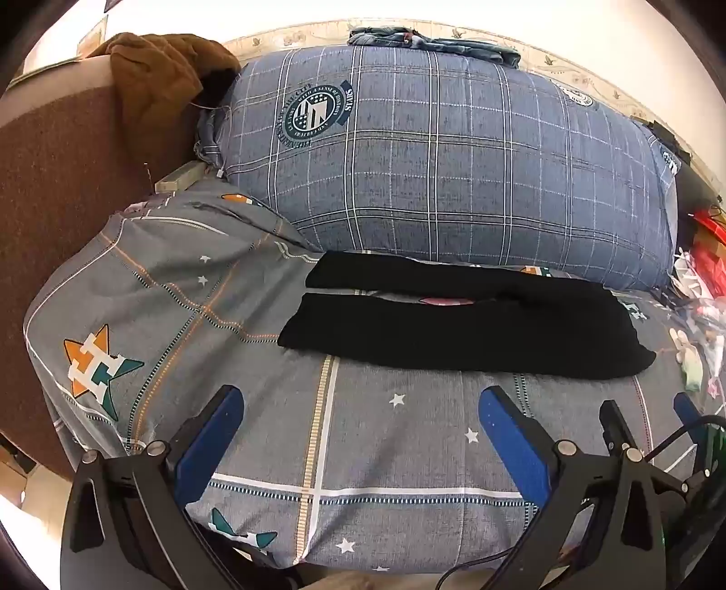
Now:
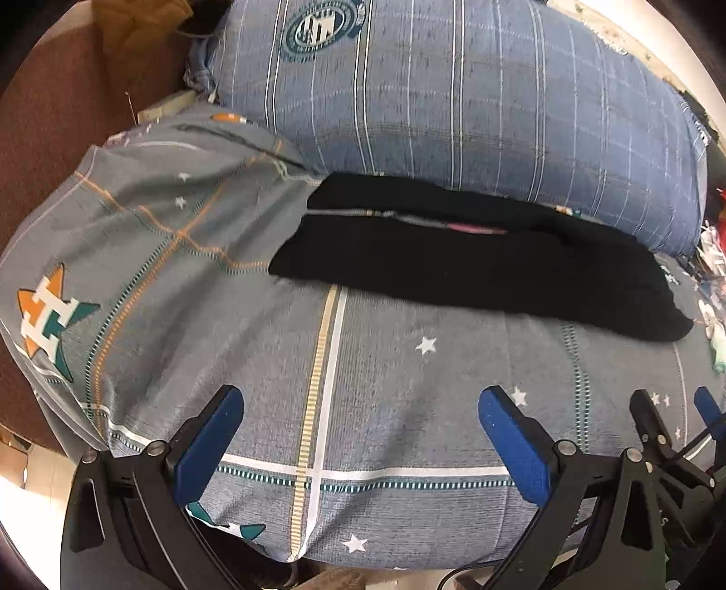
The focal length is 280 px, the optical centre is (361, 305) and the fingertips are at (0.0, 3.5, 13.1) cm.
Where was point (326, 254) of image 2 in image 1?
[322, 330]
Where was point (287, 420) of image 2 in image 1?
[295, 454]
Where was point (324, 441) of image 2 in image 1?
[322, 469]
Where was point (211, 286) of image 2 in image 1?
[231, 353]
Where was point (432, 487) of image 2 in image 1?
[403, 502]
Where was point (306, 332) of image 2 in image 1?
[308, 392]
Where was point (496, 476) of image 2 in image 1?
[454, 495]
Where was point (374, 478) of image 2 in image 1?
[359, 493]
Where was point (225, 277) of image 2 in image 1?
[243, 346]
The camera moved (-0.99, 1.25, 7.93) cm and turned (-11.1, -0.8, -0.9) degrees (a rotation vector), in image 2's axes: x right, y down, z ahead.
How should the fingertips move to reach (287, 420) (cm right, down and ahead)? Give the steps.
In image 1: (295, 454)
Lens distortion: too large to triangulate
Depth by eye ~ 18.5 cm
Right of the camera ~ -5.3 cm
Down from the camera ~ 8.3 cm
Offset = (right, down, depth) - fingertips = (-5.3, 8.3, 18.5) - (0.0, 3.5, 13.1) = (-5.3, 4.8, 5.4) cm
Between the fingers? no
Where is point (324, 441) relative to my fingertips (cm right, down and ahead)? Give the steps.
In image 1: (322, 469)
Lens distortion: too large to triangulate
Depth by eye ~ 17.7 cm
Right of the camera ~ -2.5 cm
Down from the camera ~ 9.4 cm
Offset = (right, down, depth) - fingertips = (-2.5, 9.4, 17.7) - (0.0, 3.5, 13.1) = (-2.5, 5.9, 4.6) cm
Between the fingers? no
